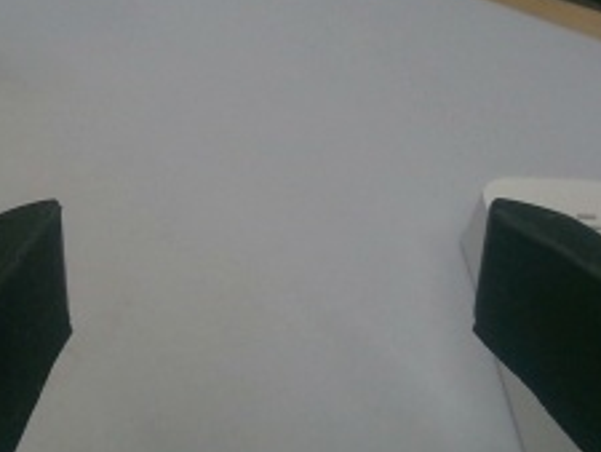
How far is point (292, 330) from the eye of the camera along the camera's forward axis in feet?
0.77

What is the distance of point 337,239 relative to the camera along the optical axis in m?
0.27

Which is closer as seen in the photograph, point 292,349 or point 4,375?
point 4,375

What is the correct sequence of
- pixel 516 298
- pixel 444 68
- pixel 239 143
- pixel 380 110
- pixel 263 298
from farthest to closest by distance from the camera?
pixel 444 68
pixel 380 110
pixel 239 143
pixel 263 298
pixel 516 298

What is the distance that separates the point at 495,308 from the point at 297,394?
12.9 cm

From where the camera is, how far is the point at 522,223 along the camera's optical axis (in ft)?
0.31

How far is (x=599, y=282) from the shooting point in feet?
0.26

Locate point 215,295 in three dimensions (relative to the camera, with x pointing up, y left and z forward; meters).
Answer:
(-0.029, 0.036, 0.243)

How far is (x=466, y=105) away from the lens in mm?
365

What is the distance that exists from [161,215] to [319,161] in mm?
91

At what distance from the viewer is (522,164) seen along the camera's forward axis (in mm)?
326

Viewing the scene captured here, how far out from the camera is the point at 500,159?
0.33 meters

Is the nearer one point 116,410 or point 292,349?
point 116,410

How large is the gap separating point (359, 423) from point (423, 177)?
0.472ft

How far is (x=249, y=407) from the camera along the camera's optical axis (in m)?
0.21

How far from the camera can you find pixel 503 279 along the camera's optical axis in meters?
0.10

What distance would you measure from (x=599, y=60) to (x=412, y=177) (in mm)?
195

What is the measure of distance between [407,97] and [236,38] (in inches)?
5.13

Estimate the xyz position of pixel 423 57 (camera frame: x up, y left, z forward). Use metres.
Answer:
(0.114, -0.081, 0.405)

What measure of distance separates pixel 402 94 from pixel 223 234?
0.535 feet

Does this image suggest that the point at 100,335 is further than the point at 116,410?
Yes

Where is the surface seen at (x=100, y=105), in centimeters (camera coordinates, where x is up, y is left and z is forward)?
(7.3, 12.2, 33.6)

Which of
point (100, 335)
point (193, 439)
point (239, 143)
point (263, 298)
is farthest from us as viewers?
point (239, 143)
